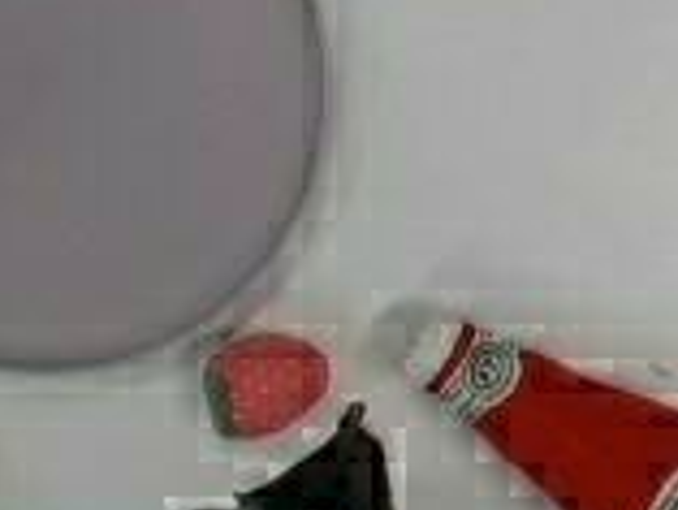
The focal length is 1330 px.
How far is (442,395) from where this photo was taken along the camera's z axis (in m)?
0.571

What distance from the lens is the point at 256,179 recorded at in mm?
574

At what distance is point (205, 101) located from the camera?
57.2 centimetres

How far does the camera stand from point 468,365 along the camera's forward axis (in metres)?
0.569

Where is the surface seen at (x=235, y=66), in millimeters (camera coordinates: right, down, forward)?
(-45, -81, 573)

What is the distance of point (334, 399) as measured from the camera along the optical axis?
1.930 ft

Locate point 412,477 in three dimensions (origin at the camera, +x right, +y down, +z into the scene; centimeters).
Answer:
(3.2, 9.8, 59.1)

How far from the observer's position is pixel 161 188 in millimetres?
571

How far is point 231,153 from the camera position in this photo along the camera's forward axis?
57.3 centimetres

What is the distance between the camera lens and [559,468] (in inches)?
21.66

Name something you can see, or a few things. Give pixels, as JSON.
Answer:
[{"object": "ketchup bottle", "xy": [611, 468]}]
